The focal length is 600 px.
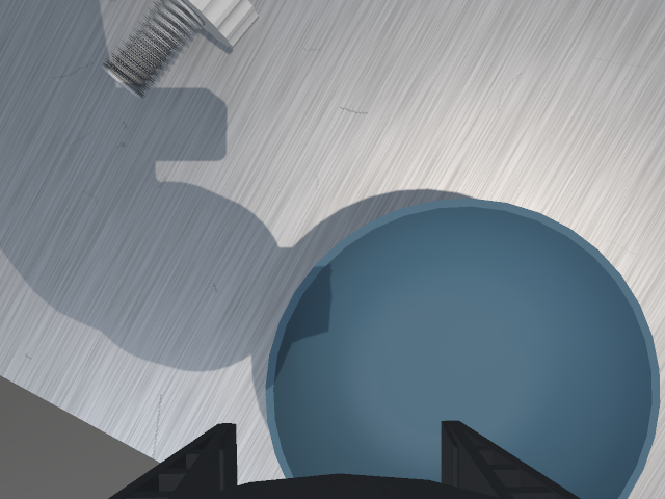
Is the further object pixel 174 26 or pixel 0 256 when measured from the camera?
pixel 0 256

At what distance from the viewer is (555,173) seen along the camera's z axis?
25.9 cm

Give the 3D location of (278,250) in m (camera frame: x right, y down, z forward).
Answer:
(-0.024, 0.000, 0.262)

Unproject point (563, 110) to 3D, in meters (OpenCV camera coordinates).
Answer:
(0.100, -0.060, 0.257)

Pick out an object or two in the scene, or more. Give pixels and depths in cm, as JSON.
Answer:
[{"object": "bowl", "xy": [464, 351], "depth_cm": 25.9}, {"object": "bolt", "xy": [170, 32], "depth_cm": 22.7}]

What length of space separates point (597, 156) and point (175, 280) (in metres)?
0.192

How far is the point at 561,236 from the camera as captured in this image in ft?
0.723

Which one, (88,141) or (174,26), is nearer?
(174,26)

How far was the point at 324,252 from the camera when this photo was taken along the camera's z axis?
0.262m

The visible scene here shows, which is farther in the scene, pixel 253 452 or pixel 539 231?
pixel 253 452

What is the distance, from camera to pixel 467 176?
259 millimetres

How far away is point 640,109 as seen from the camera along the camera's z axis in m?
0.257

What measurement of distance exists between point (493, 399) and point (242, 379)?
111 millimetres

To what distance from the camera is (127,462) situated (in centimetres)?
26.8

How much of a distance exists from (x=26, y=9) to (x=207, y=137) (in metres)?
0.095

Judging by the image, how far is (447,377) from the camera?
0.853ft

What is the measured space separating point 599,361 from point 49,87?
259mm

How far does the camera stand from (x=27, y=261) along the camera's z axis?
0.264m
